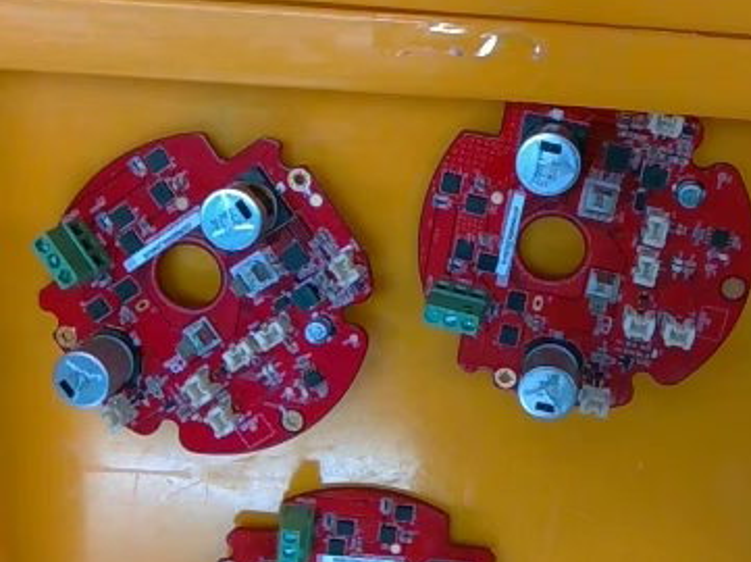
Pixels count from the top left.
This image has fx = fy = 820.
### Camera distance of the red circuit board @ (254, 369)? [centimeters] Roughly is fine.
23

